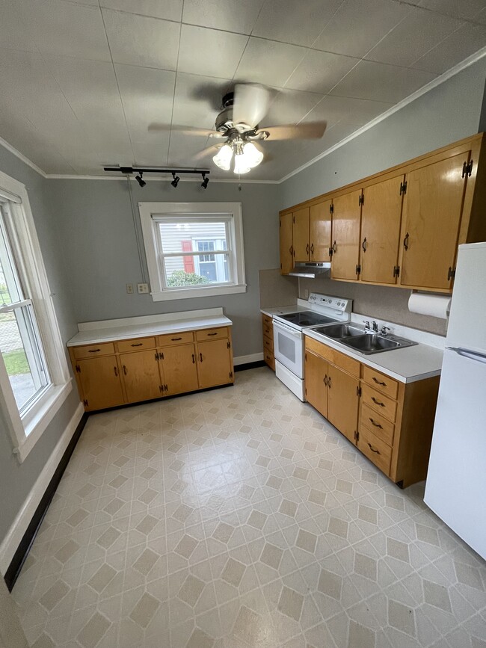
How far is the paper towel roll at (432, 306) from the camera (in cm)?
172.4
